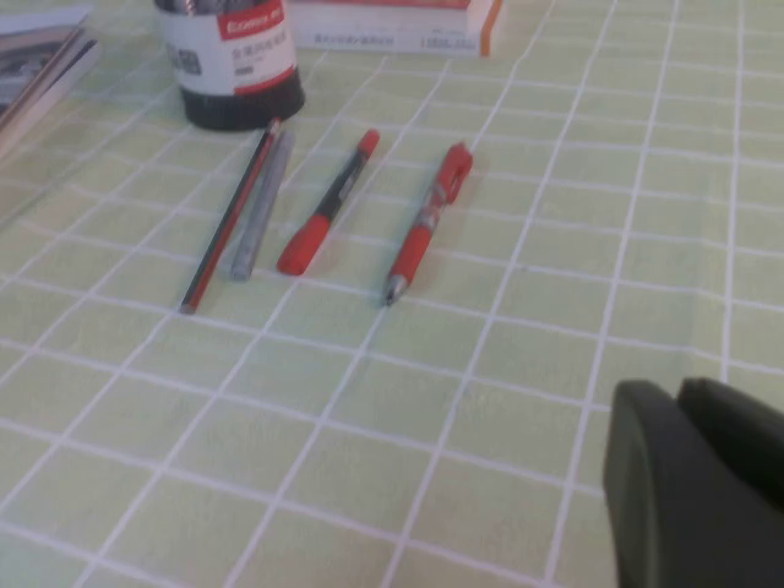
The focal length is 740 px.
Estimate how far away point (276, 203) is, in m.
0.411
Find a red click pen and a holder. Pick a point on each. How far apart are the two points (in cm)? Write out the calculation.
Red click pen: pixel (426, 226), depth ≈ 37.1 cm
Holder: pixel (230, 67), depth ≈ 46.4 cm
Gap across the image ≈ 15.9 cm
Depth gap = 46.4 - 37.1 = 9.3 cm
Straight-line distance = √(gap across the image² + depth gap²) = √(15.9² + 9.3²) = 18.4 cm
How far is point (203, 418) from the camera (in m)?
0.300
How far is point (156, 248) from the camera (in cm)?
38.9
